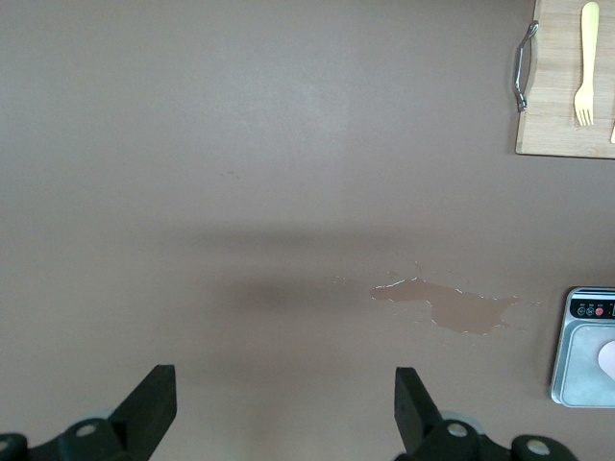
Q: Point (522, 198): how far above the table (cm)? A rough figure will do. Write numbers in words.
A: zero centimetres
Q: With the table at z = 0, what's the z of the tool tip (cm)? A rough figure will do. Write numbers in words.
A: forty centimetres
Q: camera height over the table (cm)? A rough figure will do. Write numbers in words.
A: fifty-five centimetres
